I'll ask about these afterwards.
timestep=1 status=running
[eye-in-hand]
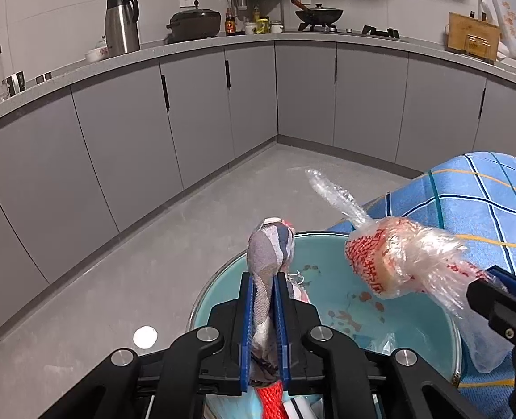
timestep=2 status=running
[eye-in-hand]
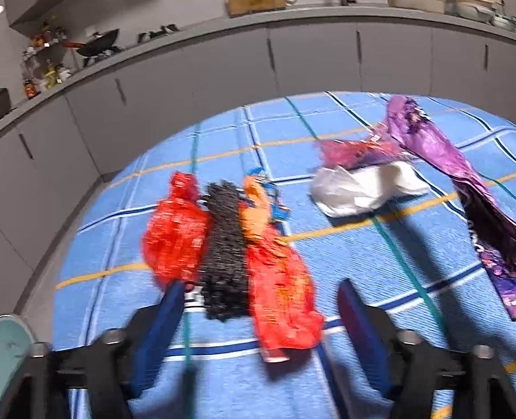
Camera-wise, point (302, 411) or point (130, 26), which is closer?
Point (302, 411) is nearer the lens.
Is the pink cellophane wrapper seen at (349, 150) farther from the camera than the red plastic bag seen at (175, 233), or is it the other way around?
I'd go with the pink cellophane wrapper.
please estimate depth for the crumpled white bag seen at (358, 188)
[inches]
I'd say 8.2 inches.
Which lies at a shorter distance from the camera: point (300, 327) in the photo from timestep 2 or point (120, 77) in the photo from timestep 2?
Point (300, 327) in the photo from timestep 2 is closer to the camera.
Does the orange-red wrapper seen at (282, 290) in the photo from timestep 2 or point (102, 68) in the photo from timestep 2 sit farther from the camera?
I think point (102, 68) in the photo from timestep 2.
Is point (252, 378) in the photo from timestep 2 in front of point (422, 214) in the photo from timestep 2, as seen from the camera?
yep
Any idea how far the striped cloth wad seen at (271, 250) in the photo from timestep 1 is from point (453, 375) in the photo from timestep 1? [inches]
About 6.6 inches.
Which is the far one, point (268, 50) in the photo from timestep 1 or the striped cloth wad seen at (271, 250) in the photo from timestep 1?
Point (268, 50) in the photo from timestep 1 is farther.
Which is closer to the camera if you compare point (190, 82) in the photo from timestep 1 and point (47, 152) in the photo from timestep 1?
Point (47, 152) in the photo from timestep 1 is in front.
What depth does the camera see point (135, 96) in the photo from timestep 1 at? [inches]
It's about 36.8 inches away.
